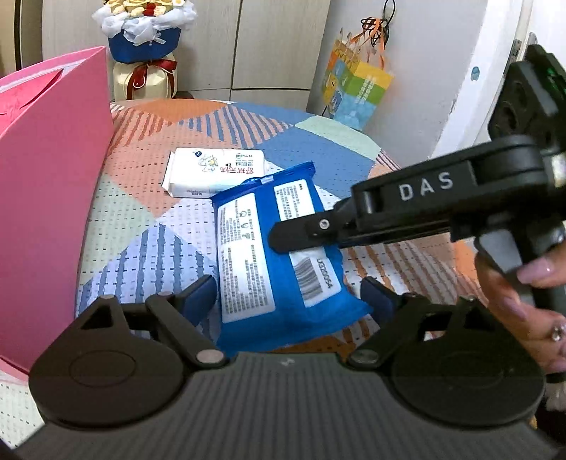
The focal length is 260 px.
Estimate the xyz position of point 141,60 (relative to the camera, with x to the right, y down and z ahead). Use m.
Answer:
(-0.364, -0.398, 0.505)

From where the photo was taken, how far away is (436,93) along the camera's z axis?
50.8cm

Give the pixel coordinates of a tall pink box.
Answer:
(50,184)

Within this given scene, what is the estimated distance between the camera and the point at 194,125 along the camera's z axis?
31.3cm

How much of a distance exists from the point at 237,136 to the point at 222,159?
0.10 metres

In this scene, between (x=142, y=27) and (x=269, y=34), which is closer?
(x=142, y=27)

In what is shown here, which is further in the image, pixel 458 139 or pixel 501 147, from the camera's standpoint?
pixel 458 139

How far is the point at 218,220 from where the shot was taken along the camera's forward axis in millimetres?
189

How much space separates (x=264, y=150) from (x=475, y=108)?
55.8 centimetres

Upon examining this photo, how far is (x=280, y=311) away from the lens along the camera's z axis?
0.429 ft

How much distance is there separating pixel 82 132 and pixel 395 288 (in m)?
0.27

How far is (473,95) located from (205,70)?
84.3 centimetres

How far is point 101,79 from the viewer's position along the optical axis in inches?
7.48

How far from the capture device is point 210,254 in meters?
0.18

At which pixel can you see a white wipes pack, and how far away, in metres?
[214, 172], 0.209 metres

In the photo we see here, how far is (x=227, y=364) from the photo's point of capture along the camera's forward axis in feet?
0.19

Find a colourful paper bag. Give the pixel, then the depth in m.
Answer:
[357, 88], 0.621 m

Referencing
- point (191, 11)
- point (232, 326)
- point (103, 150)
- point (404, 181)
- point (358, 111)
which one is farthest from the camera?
point (358, 111)

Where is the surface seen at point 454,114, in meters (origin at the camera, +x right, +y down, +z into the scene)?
(0.392, -0.241, 0.487)

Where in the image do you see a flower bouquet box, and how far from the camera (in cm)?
(145,50), 48.1 cm

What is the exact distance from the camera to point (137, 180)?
0.22m
